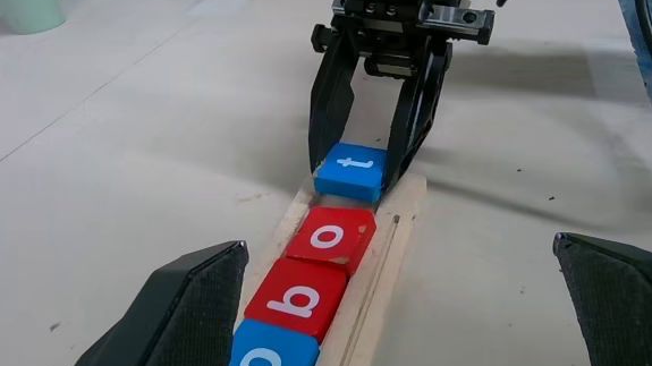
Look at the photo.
Prompt: What distance separates the red block at pixel 333,238 from the camera? (in inches)
Response: 7.5 inches

Prompt: The red block at pixel 333,238 — how wide is it in reality? (in inches)
Response: 1.2 inches

